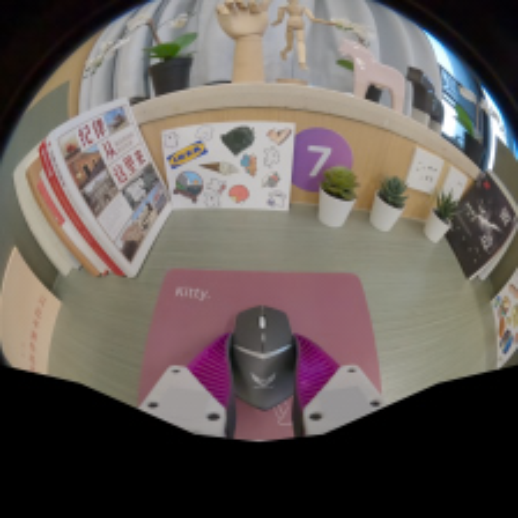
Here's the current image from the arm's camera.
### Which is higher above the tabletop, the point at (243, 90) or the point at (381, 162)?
The point at (243, 90).

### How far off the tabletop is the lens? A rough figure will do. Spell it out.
Twenty-one centimetres.

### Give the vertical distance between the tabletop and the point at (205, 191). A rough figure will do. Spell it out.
Three centimetres.

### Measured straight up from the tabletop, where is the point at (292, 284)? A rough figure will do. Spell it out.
Zero centimetres.

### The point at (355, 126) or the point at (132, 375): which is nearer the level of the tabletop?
The point at (132, 375).

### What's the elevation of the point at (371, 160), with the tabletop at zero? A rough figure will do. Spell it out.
Eleven centimetres.

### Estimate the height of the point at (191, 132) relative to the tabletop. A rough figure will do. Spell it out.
Fourteen centimetres.

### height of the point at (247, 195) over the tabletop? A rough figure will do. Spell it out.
Three centimetres.

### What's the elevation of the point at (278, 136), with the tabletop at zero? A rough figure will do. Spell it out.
Thirteen centimetres.

